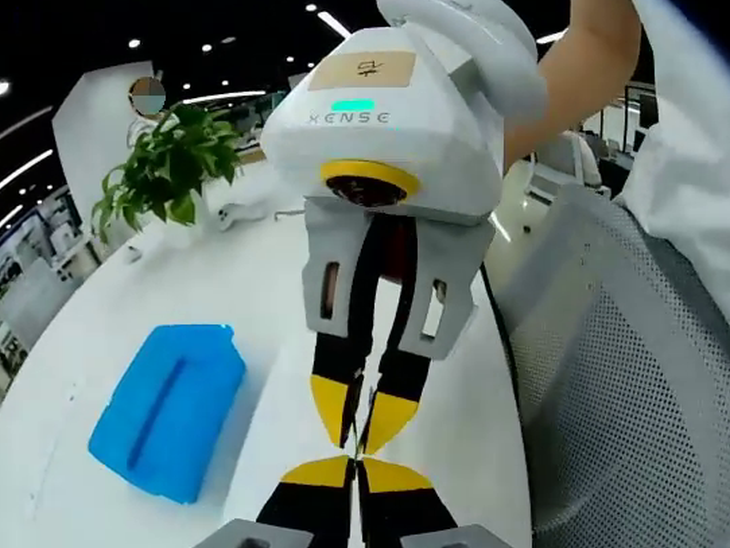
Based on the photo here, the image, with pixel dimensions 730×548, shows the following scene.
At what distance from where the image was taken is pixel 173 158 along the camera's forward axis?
0.429 metres

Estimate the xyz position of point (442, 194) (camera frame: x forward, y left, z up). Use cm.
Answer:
(7.0, -2.0, 2.1)

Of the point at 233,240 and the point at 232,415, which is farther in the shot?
the point at 233,240

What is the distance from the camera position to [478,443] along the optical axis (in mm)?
170

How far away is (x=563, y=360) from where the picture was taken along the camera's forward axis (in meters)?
0.183

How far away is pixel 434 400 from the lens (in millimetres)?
208

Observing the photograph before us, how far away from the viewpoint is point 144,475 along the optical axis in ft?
0.492

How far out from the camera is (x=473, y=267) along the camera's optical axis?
0.111 metres

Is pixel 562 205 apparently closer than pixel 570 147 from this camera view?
Yes

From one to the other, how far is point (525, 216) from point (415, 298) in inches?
93.76

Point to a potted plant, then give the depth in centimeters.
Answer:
(169, 170), 40.6 centimeters

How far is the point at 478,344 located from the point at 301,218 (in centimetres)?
44.2

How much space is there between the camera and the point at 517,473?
0.142 metres

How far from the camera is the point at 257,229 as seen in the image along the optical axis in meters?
0.567

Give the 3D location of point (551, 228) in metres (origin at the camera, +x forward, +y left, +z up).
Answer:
(0.236, -0.184, 0.052)

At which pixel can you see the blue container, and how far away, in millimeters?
[169,407], 218 millimeters

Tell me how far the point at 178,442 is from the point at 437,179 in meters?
0.284

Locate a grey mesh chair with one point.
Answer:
[625,414]

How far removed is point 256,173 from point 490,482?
4.397 ft

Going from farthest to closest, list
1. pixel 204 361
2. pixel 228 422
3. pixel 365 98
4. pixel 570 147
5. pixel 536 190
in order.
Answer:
pixel 536 190 > pixel 570 147 > pixel 204 361 > pixel 228 422 > pixel 365 98
